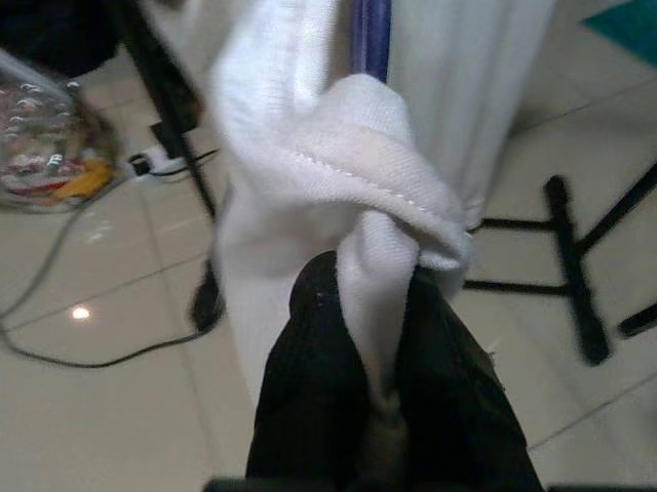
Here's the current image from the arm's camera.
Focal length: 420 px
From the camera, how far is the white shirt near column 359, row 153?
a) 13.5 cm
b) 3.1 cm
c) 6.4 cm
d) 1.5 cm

c

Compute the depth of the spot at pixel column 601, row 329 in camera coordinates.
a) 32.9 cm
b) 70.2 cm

b

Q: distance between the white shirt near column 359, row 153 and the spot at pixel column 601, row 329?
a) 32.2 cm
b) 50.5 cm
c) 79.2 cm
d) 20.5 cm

c

